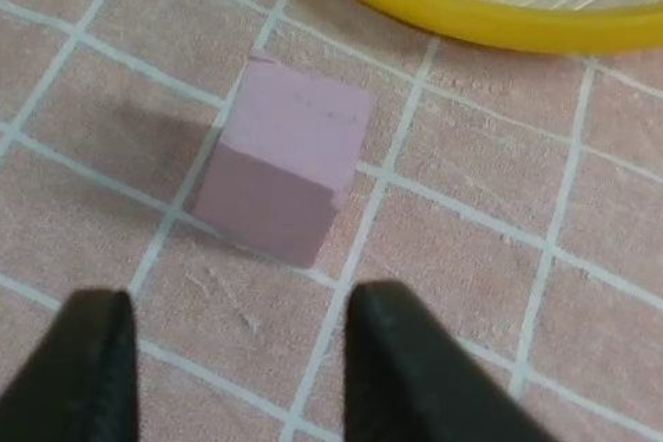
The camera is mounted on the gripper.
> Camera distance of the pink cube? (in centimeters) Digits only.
30.4
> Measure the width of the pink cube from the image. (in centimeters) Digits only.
3.4
